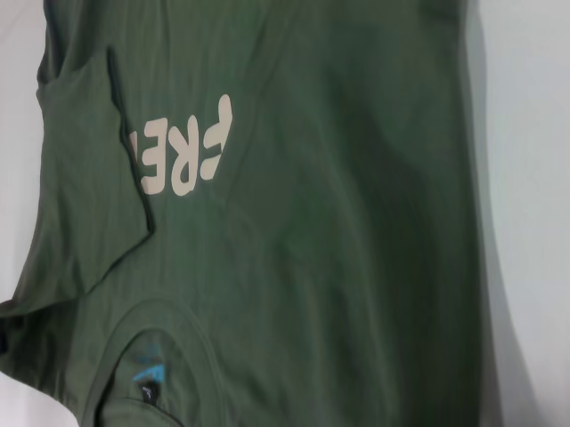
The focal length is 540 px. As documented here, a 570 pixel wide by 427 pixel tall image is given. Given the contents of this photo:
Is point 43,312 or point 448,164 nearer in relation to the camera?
point 448,164

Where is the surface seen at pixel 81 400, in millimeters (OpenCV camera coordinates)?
(-167, 149, 435)

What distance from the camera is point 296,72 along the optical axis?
0.894 feet

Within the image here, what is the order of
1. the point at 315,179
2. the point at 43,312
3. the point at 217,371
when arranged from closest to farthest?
the point at 315,179 → the point at 217,371 → the point at 43,312

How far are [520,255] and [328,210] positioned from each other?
0.290 feet

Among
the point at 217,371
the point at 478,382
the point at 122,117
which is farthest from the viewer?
the point at 122,117

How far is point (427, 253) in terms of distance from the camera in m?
0.209

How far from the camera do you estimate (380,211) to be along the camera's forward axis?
0.730 ft

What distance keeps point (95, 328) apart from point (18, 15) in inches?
18.51

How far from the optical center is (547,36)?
0.616ft

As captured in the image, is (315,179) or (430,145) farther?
(315,179)

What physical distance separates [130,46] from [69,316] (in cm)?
23.2

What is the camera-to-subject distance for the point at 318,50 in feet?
0.859

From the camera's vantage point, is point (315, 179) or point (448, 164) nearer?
point (448, 164)

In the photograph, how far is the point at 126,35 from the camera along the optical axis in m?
0.433

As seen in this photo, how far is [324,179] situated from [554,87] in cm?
10.4

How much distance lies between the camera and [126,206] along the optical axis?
401mm

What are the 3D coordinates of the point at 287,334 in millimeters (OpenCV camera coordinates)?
(-2, 58, 265)

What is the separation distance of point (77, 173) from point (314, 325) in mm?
299

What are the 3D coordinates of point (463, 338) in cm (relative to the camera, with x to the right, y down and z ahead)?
(6.4, 4.5, 19.9)

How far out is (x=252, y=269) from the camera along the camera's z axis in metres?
0.290

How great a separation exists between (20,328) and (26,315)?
0.060 ft

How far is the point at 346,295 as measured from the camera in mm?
237
